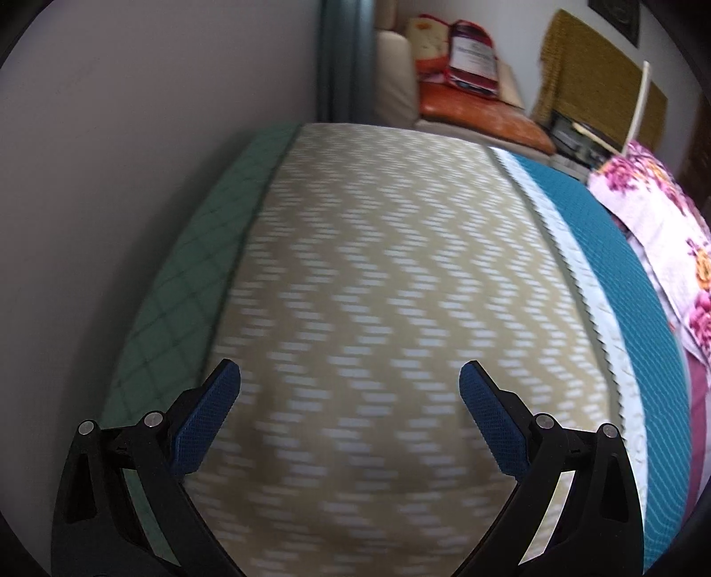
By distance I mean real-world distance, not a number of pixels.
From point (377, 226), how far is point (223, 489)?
8.44 inches

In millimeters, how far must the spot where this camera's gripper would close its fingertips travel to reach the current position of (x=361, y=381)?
22

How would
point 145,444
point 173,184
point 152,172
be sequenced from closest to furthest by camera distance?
point 145,444, point 152,172, point 173,184

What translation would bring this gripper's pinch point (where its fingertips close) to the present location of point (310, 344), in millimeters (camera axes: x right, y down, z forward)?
(-21, -3, 25)

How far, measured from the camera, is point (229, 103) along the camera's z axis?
12.39 inches

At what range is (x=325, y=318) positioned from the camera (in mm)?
167

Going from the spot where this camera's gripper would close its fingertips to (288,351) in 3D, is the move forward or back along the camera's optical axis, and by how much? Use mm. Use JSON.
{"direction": "forward", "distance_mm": 22}

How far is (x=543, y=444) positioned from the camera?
0.052 metres

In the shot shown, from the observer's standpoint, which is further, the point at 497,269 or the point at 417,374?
the point at 497,269

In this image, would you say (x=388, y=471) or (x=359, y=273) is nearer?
(x=388, y=471)

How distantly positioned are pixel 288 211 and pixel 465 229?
158mm

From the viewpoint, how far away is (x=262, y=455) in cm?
11.6

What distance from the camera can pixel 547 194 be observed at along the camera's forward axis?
0.289 meters

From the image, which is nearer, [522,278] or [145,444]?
[145,444]

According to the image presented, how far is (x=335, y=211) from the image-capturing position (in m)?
0.229

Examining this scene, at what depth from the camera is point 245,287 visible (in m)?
0.178

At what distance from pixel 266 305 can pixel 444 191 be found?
210mm

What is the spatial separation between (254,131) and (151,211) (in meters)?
0.302

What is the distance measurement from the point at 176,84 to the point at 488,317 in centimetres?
37.5

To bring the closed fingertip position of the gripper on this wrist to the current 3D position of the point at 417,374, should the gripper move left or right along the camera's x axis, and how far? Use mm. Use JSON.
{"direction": "right", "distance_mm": 40}

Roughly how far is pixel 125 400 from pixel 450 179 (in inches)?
14.10

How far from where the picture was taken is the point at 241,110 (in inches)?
14.09

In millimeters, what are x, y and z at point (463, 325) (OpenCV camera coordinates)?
(76, 24, 167)

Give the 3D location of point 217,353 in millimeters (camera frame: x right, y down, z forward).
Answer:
(-78, 39, 149)

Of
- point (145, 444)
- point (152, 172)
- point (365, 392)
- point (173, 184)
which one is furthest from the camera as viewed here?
point (173, 184)

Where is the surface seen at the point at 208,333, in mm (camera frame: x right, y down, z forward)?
(-88, 29, 156)

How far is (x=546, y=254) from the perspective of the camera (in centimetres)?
21.6
